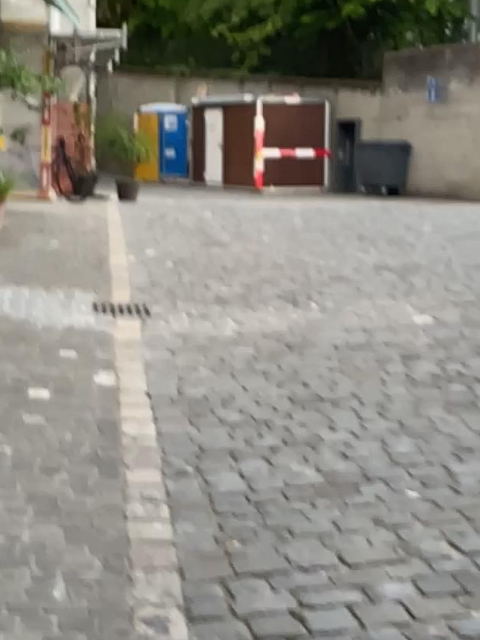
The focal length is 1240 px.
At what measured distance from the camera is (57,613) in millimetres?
3366

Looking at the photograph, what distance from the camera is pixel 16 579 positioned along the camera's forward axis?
140 inches

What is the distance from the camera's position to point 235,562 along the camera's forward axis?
3840 mm

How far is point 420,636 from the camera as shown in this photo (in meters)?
3.33

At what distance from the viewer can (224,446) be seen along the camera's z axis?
197 inches

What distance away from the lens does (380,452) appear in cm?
497

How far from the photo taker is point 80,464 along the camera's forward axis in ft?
15.2
